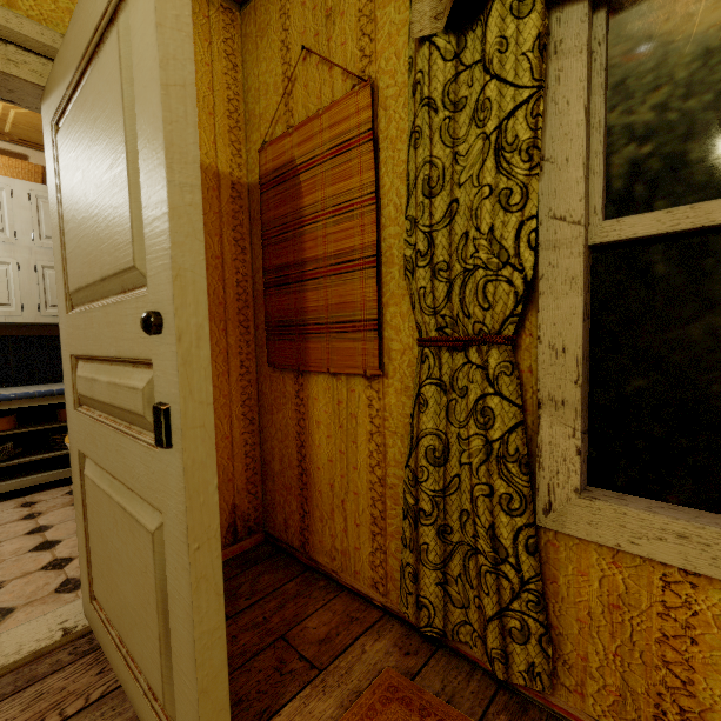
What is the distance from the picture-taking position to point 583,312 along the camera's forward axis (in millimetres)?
1049

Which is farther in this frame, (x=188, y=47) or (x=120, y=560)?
(x=120, y=560)

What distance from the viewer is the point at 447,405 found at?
4.01 ft

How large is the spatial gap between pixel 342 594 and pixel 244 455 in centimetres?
86

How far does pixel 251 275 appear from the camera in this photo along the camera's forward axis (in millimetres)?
2074

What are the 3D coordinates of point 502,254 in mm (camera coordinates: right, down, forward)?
(395, -293, 1053)

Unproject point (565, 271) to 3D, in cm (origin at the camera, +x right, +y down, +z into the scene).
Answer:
(56, -25, 105)

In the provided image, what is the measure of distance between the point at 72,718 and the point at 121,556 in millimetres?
557

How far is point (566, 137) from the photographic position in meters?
1.03

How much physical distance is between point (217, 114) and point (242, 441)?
1.70 meters

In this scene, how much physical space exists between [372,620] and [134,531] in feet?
3.42

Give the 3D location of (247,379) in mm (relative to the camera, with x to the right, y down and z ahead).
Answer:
(-624, 106, 2071)

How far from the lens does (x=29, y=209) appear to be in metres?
2.98

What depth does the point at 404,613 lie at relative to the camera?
4.56ft

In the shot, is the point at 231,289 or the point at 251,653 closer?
the point at 251,653

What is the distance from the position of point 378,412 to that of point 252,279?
108 centimetres

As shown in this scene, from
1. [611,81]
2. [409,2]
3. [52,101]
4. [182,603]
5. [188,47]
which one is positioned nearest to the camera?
[188,47]

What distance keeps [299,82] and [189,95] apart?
1.20m

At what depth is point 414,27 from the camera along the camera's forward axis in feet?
3.69

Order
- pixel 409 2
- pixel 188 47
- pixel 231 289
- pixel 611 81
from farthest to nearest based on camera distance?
pixel 231 289 > pixel 409 2 > pixel 611 81 > pixel 188 47

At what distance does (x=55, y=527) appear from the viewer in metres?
2.38

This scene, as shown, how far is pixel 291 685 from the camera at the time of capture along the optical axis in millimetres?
1266

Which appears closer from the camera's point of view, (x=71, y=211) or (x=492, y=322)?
(x=492, y=322)
